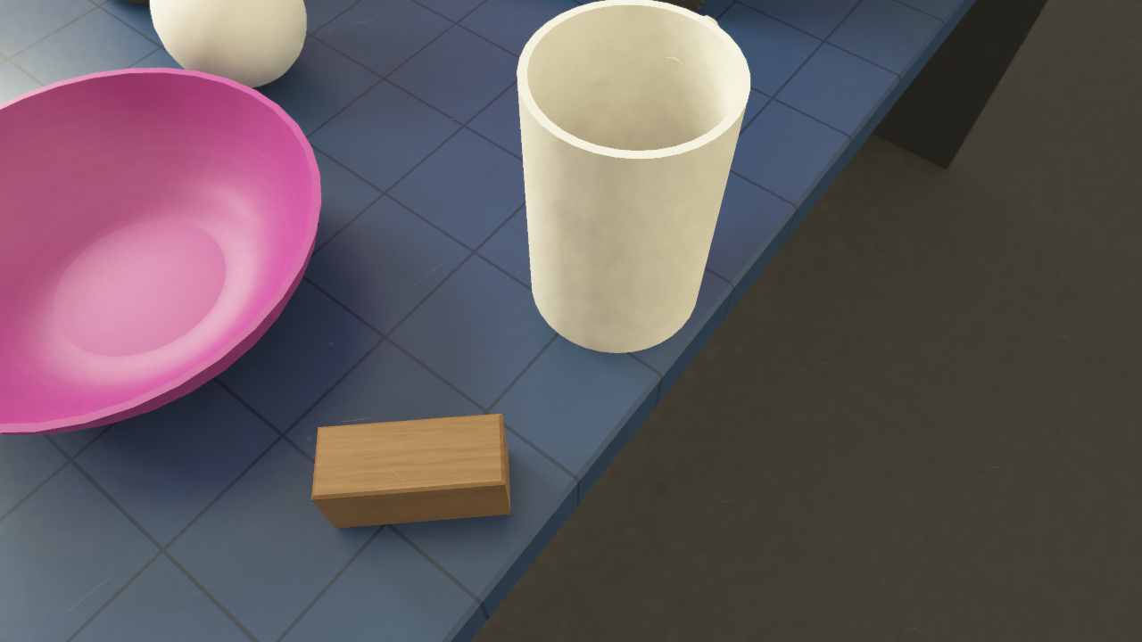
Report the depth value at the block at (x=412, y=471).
25.0 centimetres
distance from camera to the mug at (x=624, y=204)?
23.3 centimetres
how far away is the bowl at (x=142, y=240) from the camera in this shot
33.3 centimetres
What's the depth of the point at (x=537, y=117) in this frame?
22.5 centimetres
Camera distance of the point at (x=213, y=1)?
33.3 centimetres
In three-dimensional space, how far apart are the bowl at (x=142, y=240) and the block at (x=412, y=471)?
17.6 centimetres
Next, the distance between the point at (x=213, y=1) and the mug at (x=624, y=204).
22.0 centimetres
